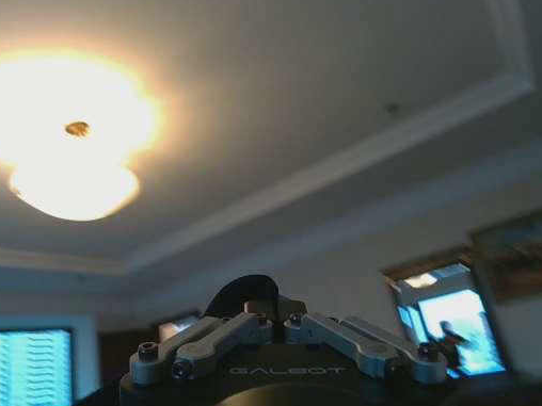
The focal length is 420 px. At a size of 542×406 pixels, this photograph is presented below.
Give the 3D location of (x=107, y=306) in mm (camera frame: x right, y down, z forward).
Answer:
(-2057, 1300, 5110)

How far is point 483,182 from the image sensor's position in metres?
3.44

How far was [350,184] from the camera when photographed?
3.31 metres

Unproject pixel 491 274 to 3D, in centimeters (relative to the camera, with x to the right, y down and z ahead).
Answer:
(170.2, 55.5, 327.9)

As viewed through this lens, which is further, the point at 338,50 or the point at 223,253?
the point at 223,253

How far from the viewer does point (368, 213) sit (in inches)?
154.96

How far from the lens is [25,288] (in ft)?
13.52

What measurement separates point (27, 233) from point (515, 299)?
3799 mm

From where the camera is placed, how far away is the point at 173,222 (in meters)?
3.62

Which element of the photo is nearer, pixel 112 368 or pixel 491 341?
pixel 491 341

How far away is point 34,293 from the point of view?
14.675ft

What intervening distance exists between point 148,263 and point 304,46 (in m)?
2.88

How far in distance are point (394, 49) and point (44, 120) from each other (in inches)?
70.53

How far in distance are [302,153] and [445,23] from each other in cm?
120.9

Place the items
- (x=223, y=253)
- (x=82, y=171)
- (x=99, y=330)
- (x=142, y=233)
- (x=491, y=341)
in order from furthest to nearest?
(x=99, y=330) → (x=223, y=253) → (x=142, y=233) → (x=491, y=341) → (x=82, y=171)

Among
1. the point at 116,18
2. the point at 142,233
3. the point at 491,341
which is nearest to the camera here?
the point at 116,18

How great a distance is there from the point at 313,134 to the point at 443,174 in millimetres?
1381

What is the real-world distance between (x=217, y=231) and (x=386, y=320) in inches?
65.60

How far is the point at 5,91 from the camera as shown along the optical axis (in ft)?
5.98

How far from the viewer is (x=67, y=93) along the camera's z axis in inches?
75.48

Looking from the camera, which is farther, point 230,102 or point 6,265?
point 6,265

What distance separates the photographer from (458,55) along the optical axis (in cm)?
226.8

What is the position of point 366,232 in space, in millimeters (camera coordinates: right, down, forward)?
(885, 279, 3929)
